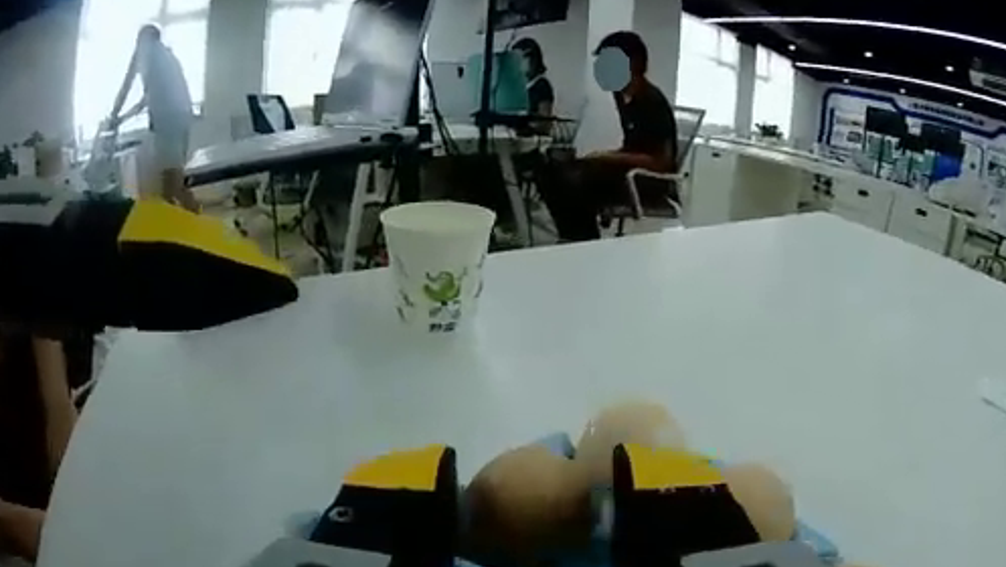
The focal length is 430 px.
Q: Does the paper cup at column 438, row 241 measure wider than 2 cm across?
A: yep
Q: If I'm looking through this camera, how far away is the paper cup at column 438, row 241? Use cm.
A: 24.0 cm
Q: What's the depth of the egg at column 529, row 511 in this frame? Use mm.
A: 103 mm
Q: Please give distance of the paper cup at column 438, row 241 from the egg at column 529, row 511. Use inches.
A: 6.5 in
